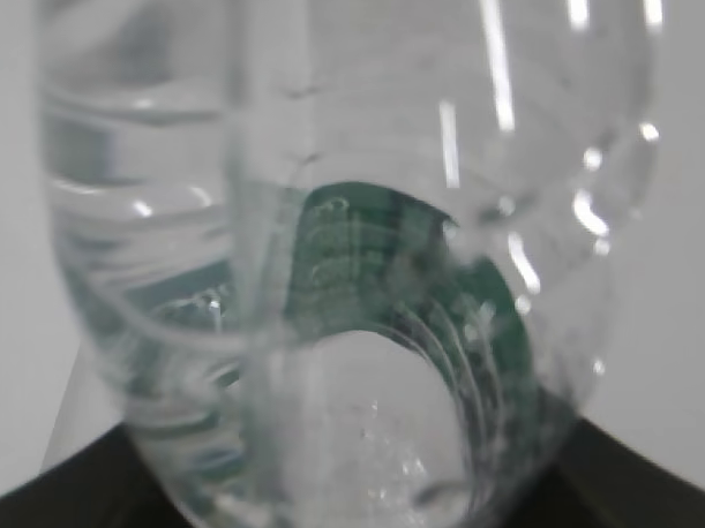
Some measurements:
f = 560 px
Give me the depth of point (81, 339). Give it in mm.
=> about 498 mm
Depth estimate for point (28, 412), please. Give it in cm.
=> about 43.3 cm
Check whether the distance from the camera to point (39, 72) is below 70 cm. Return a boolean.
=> true
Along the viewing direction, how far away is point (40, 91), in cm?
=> about 43.0 cm
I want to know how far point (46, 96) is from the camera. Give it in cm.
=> about 42.9 cm
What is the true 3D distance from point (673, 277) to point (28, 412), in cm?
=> about 46.1 cm
